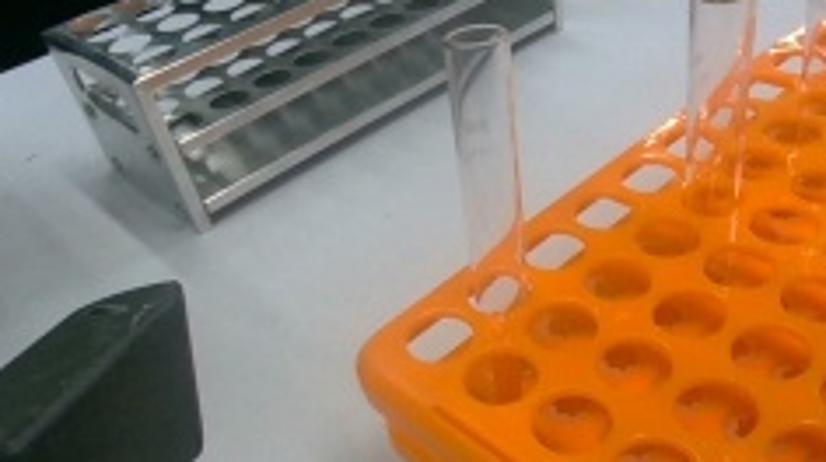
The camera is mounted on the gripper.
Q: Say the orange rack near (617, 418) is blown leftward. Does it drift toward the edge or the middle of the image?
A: the middle
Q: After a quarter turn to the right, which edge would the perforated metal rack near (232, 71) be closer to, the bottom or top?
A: top
